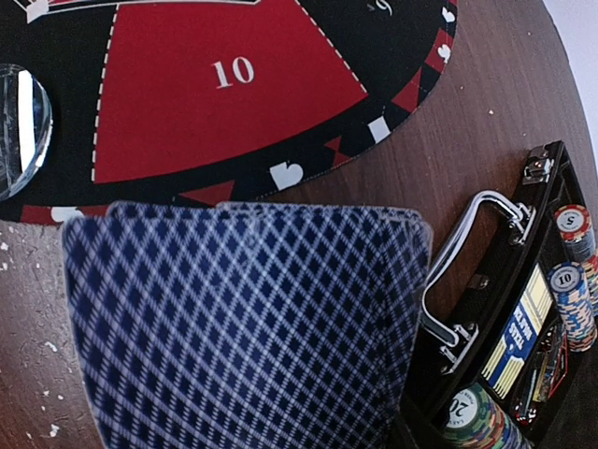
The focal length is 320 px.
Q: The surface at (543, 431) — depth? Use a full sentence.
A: Looking through the camera, the surface at (543, 431) is about 19.6 cm away.
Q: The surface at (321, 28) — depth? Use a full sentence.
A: Looking through the camera, the surface at (321, 28) is about 14.8 cm away.
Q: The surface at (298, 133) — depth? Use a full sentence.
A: Looking through the camera, the surface at (298, 133) is about 14.1 cm away.
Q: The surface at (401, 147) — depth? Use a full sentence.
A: Looking through the camera, the surface at (401, 147) is about 16.7 cm away.
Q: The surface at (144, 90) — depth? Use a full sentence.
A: Looking through the camera, the surface at (144, 90) is about 11.5 cm away.
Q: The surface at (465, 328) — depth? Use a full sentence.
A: Looking through the camera, the surface at (465, 328) is about 15.5 cm away.
